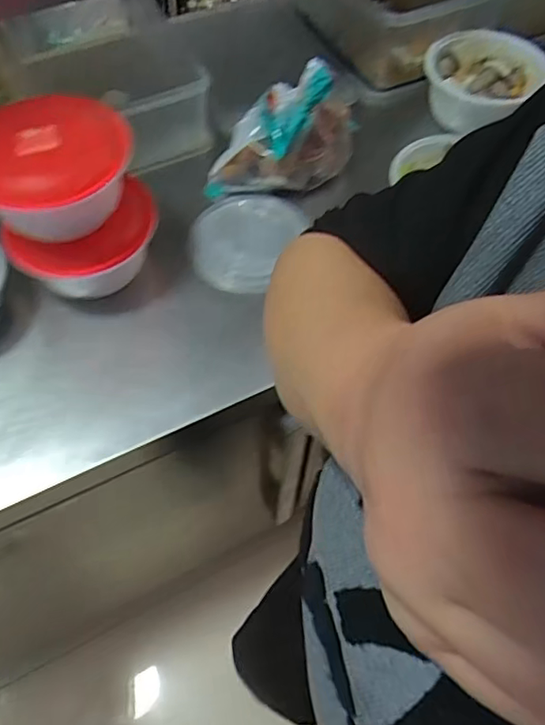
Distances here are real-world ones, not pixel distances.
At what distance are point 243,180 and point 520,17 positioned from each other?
555mm

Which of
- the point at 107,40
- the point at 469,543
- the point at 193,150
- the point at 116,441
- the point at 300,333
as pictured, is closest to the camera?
the point at 469,543

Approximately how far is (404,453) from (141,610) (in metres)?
1.334

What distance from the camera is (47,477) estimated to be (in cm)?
63.1

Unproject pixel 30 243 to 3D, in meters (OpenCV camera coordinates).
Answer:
(-0.275, -0.136, 0.657)

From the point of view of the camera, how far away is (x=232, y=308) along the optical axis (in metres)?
0.762

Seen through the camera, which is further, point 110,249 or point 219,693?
point 219,693

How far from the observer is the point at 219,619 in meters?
1.383

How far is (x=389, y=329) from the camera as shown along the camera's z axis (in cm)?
19.5

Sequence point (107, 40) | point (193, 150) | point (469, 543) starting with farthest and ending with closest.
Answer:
point (107, 40), point (193, 150), point (469, 543)

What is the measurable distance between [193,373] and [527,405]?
0.633m

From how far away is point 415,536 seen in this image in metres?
0.113

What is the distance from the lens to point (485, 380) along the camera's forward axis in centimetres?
10.7

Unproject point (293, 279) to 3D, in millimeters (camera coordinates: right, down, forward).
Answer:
(11, -42, 301)

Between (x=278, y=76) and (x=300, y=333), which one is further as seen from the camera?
(x=278, y=76)

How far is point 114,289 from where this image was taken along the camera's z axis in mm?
751

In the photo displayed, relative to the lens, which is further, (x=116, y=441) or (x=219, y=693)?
(x=219, y=693)

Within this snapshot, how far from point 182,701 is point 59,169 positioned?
1171 millimetres

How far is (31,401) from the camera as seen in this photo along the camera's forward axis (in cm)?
68.1

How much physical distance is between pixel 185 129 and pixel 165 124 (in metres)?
0.037

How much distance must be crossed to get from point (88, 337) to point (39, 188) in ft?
0.656

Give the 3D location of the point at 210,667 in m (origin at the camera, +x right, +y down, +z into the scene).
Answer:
(-0.142, 0.695, 1.321)

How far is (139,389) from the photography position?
70.1cm
